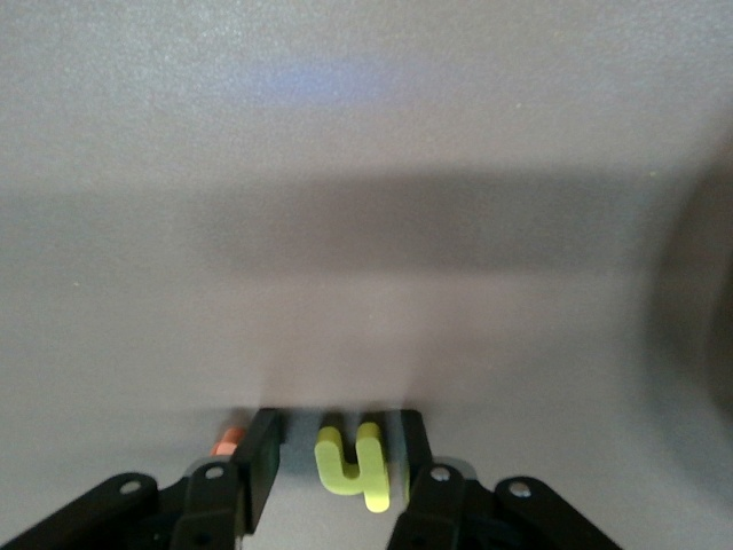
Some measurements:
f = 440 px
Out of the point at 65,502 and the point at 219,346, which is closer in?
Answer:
The point at 219,346
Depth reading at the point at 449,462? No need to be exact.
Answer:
5 inches
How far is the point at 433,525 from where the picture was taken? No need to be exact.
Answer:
4 inches
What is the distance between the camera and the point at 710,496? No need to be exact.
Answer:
6 inches
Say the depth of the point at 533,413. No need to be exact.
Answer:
6 inches
